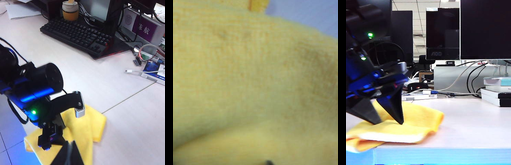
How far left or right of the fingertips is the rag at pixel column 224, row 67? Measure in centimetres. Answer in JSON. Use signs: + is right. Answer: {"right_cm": 0.3}
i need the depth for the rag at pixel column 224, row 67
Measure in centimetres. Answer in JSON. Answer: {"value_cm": 10.2}
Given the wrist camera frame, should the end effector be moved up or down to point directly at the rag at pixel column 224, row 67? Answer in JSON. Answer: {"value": "up"}
